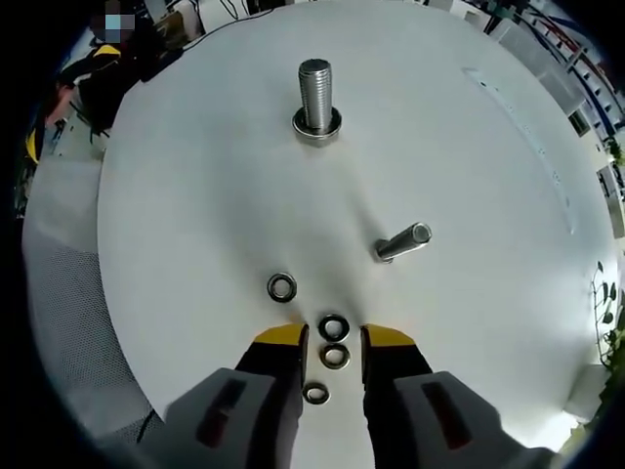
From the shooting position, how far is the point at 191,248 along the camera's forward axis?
13.9 cm

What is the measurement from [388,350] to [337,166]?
126 millimetres

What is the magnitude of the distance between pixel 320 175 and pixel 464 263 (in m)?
0.130

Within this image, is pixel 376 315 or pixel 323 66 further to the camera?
pixel 376 315

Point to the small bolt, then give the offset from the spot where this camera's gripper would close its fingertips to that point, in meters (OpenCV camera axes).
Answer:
(403,241), offset (0.031, -0.060, -0.039)

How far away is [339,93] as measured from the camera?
0.167m

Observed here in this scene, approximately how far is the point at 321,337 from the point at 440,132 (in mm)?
204

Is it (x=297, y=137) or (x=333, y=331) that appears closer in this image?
(x=333, y=331)

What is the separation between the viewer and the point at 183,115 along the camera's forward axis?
0.171m

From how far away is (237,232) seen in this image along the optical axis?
0.462 feet

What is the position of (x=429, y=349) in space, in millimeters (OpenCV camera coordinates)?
(78, 82, 121)

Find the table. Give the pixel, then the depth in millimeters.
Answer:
[195,205], 146 millimeters

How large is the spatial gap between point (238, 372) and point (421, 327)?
0.396 ft

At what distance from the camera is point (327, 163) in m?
0.150

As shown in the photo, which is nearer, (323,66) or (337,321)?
(323,66)

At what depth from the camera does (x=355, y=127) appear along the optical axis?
0.157 m

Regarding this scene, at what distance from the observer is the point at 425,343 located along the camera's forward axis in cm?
12.2

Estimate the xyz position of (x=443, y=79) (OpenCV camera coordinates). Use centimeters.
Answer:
(16.0, -20.8, 17.8)

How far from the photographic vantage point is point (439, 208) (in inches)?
5.57

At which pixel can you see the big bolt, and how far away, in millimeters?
(316,92), 102 millimeters
